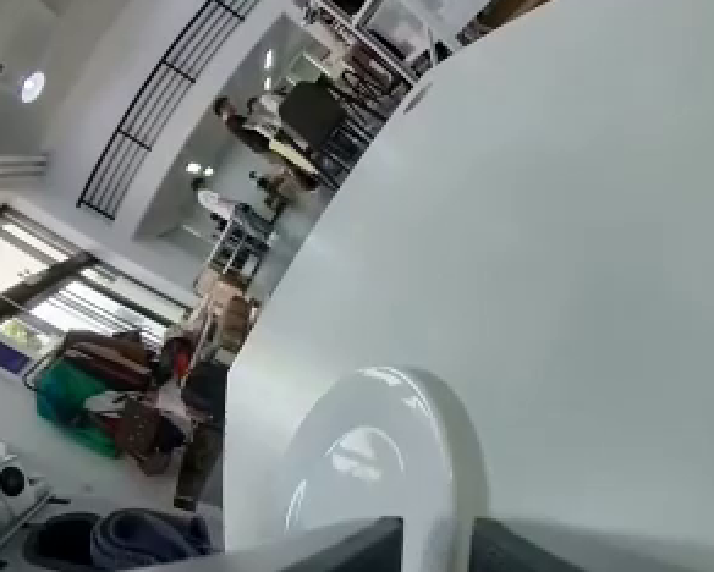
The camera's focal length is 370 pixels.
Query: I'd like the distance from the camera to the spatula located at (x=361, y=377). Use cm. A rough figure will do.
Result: no spatula in view
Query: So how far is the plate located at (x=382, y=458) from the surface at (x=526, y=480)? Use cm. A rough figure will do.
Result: roughly 8 centimeters
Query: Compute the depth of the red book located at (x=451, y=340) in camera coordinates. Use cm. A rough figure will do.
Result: not in the image
